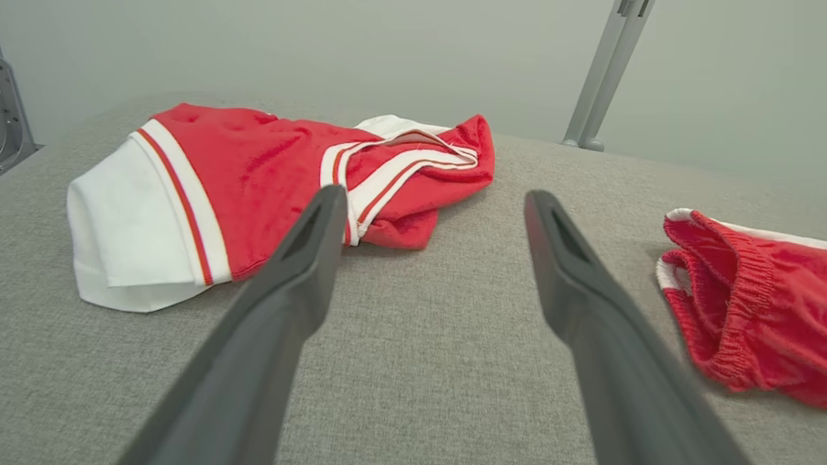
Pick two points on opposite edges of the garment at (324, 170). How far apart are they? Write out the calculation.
True size ~ 28.9 cm
Opposite edges: (71, 229), (490, 132)
Apparent size = sqrt((490 - 71)**2 + (229 - 132)**2) = 430 px
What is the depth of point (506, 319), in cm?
24.8
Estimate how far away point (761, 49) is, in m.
0.72
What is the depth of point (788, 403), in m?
0.23
